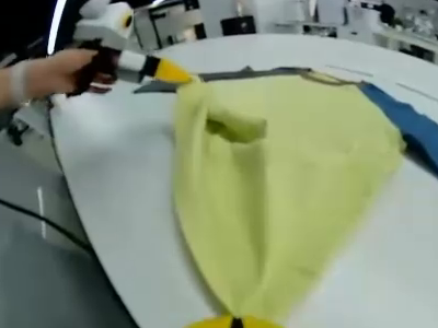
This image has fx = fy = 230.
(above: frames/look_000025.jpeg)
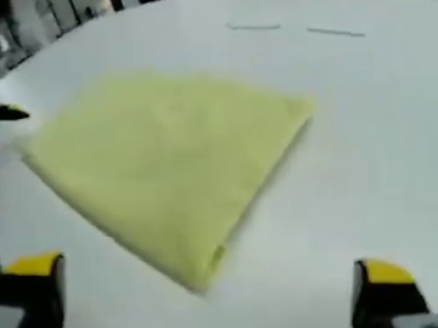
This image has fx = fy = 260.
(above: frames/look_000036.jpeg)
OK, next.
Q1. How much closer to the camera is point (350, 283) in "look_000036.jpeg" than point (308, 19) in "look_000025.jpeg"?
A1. 198.8 centimeters

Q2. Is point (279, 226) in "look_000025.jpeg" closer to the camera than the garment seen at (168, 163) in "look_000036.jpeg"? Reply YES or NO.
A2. YES

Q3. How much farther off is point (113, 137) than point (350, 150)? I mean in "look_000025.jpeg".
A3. 17.7 centimeters

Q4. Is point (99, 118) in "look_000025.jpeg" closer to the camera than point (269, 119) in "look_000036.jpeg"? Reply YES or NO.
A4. NO

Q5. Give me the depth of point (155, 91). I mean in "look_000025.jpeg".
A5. 54.8 centimeters

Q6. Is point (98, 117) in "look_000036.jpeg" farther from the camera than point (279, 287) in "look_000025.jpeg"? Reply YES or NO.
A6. YES

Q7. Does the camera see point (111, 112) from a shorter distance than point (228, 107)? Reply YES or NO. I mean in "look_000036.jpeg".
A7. NO

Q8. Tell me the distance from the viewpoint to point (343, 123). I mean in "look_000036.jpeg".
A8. 22.7 centimeters

